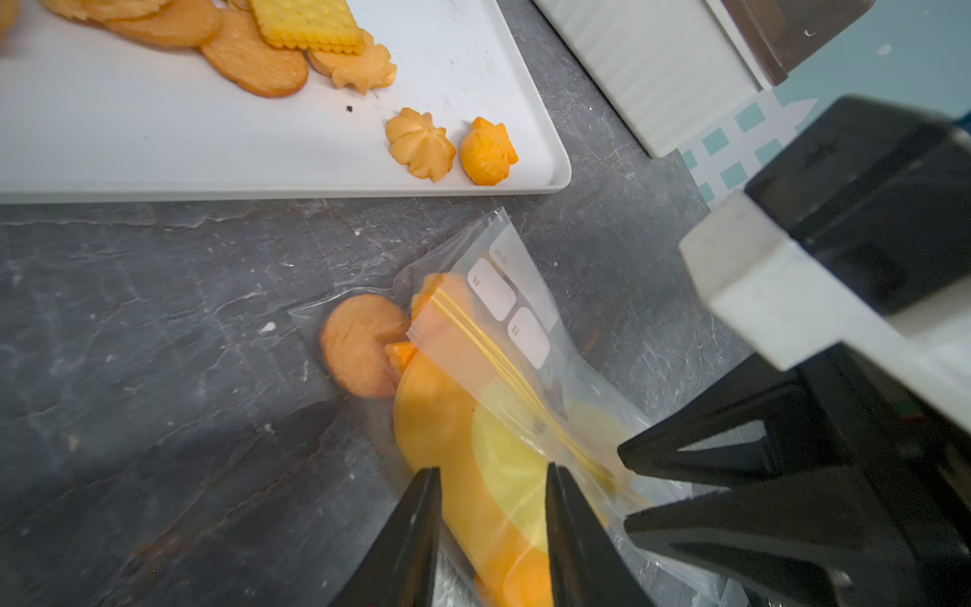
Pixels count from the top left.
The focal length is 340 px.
If this photo were placed immediately to the right of another photo, would the white tray at (126,123) be closer to the join than to this photo's outer edge?

Yes

Would the part of the white tray at (126,123) be in the half of this photo touching the neighbouring image if the neighbour went on the left?

Yes

